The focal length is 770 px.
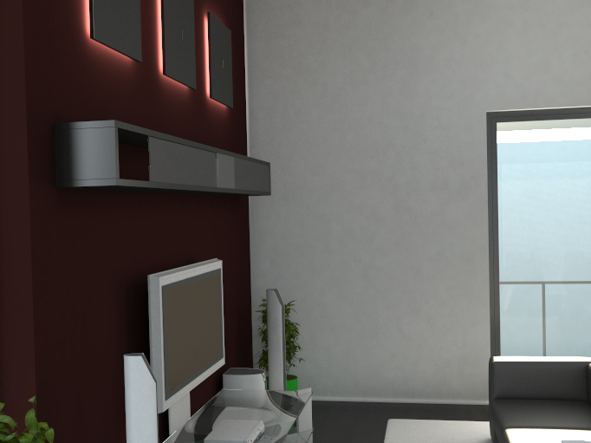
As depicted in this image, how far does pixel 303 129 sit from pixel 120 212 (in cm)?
337

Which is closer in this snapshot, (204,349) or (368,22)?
(204,349)

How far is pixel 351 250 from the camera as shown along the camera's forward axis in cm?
734

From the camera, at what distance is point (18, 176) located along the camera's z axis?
10.9 ft

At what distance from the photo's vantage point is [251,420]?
16.1ft

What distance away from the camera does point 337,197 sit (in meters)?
7.36

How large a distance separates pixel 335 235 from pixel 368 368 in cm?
131

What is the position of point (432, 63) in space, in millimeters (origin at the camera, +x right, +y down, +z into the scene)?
(1268, -1458, 7186)

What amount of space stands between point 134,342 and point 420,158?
3693 millimetres

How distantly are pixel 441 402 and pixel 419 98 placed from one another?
2.84 m

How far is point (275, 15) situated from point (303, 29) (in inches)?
12.4

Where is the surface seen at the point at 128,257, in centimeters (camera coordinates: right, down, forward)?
(-97, 21, 442)

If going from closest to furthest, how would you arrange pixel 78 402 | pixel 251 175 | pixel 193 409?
pixel 78 402
pixel 193 409
pixel 251 175

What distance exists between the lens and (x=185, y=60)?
5.40 m

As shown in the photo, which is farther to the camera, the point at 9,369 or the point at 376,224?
the point at 376,224

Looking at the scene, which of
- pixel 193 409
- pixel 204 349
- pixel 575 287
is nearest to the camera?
pixel 204 349

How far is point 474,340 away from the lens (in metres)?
7.17

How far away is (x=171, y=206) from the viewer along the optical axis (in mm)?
5193

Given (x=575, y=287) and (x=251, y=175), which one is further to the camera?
(x=575, y=287)

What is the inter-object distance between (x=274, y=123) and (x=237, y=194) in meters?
1.42

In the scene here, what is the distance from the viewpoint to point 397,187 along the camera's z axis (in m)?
7.26

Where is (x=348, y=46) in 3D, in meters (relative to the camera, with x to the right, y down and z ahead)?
(0.50, -1.65, 7.31)

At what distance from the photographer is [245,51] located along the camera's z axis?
7.48 meters
